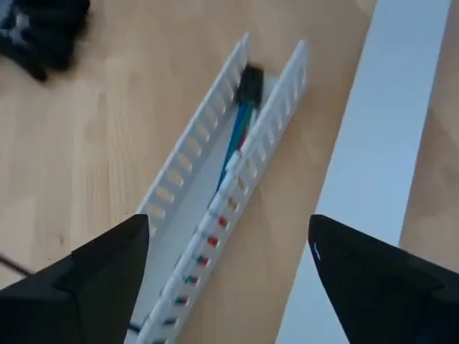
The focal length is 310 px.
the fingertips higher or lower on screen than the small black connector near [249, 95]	lower
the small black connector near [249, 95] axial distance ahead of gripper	17.6 cm
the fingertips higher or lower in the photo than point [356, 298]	higher
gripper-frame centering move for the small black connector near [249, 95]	2.6 cm to the right, 2.9 cm up
